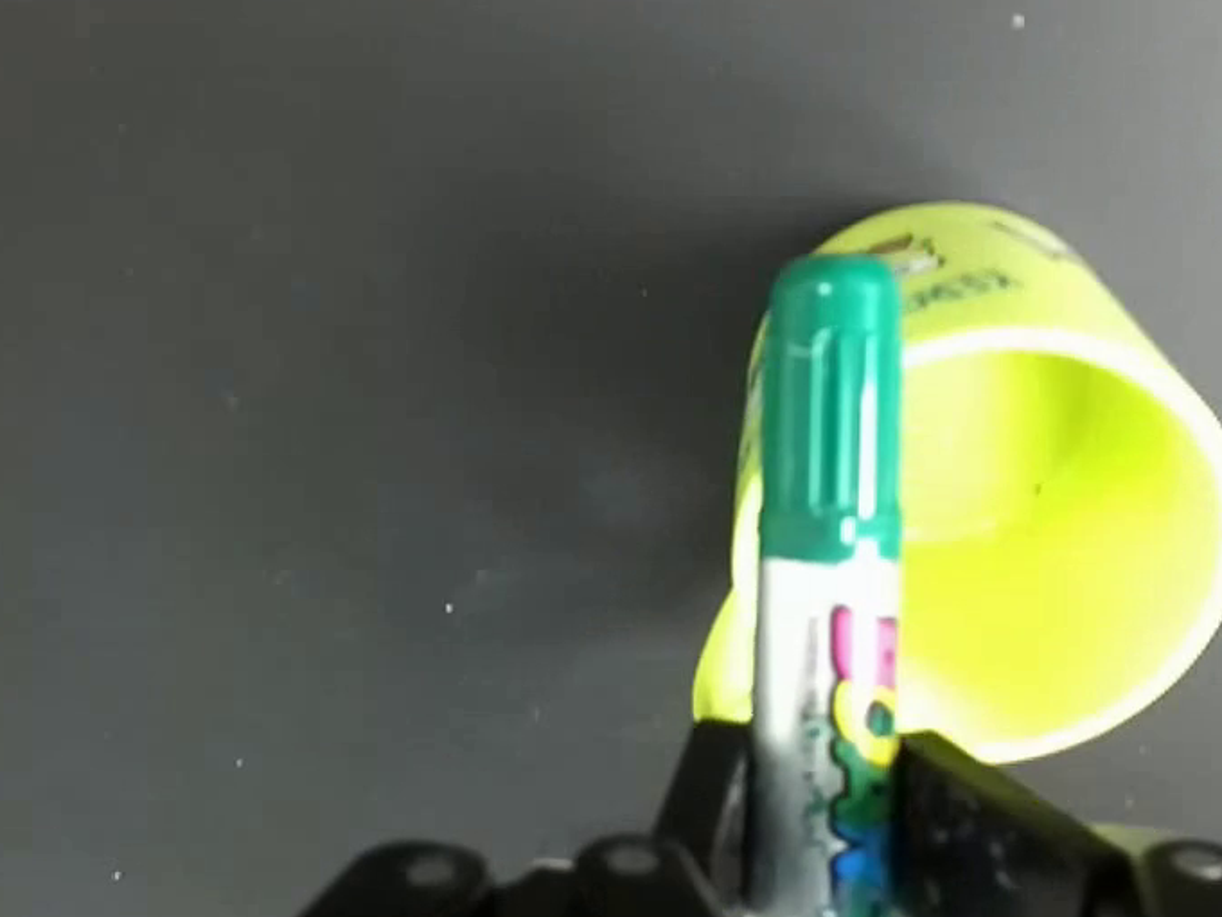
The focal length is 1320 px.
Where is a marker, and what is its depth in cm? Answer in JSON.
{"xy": [831, 342], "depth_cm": 15.3}
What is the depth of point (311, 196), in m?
0.307
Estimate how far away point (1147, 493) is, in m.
0.251
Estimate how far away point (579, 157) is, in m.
0.295
